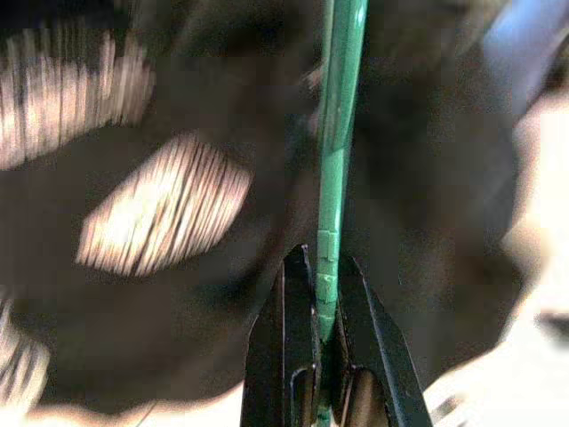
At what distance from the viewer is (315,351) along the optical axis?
0.216ft

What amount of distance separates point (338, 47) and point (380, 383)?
59 millimetres

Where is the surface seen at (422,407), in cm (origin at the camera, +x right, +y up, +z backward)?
(2.4, -3.4, -6.2)

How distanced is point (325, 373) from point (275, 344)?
0.018m

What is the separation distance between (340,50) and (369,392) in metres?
0.061

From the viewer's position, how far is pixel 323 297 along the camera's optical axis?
7.6 cm

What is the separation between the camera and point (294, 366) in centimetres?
6.3

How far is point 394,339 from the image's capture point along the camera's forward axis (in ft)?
0.232

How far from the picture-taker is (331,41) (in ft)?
0.209

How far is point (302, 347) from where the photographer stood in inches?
2.60

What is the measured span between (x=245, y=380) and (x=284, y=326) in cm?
1.2

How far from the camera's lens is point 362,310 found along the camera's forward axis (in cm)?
7.4

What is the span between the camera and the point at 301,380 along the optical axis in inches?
2.48

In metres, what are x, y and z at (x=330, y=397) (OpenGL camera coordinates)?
(0.010, -0.041, -0.078)

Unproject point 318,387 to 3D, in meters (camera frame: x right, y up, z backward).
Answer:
(0.007, -0.033, -0.067)

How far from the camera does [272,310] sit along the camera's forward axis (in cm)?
7.3
